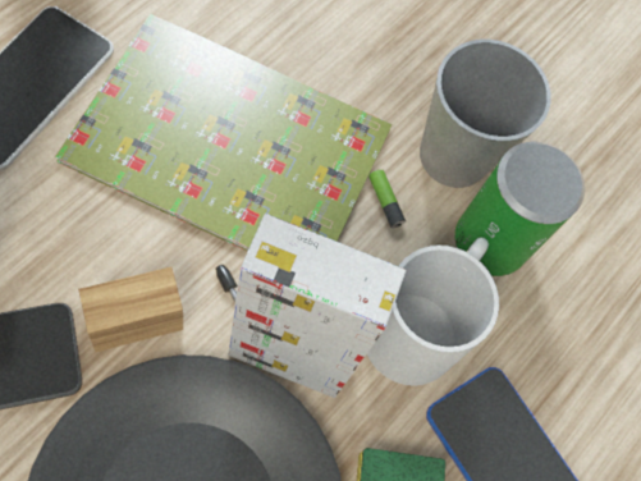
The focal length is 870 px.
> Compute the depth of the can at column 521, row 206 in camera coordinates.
About 61.8 cm
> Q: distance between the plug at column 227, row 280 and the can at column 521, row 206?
About 23.3 cm
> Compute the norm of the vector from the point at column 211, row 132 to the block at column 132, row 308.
About 18.4 cm
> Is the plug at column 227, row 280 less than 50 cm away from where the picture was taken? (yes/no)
No
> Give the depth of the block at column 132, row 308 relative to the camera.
About 62.1 cm
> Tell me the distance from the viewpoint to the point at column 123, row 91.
About 73.6 cm
